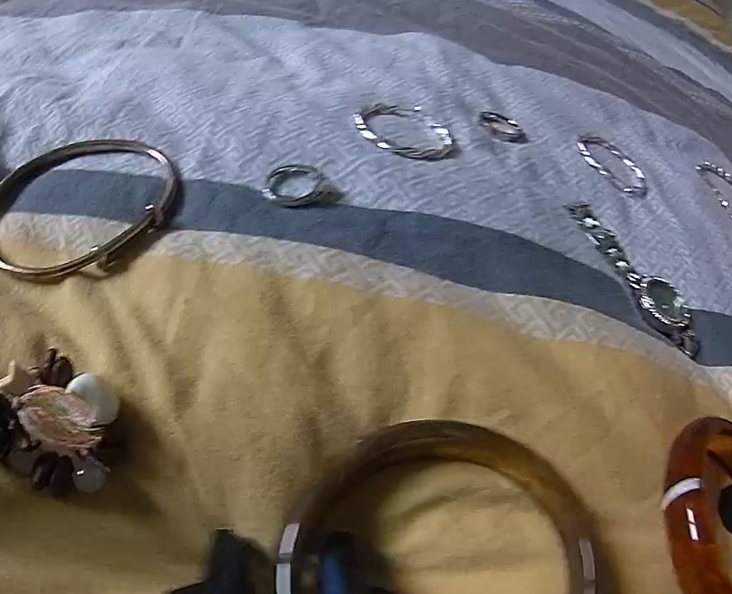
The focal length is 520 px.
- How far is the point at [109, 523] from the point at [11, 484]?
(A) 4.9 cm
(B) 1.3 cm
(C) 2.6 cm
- (C)
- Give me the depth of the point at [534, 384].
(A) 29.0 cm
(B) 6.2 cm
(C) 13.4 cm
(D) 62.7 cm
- (C)
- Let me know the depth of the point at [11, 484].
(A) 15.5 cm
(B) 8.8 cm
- (B)
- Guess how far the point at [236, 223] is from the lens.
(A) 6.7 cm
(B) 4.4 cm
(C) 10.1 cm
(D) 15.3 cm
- (D)
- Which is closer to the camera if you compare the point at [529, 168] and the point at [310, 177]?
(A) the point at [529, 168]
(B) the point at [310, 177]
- (B)
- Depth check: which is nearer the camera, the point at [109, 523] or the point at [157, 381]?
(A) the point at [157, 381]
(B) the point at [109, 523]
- (B)
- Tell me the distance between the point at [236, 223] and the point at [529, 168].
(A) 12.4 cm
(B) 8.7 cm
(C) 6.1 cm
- (A)
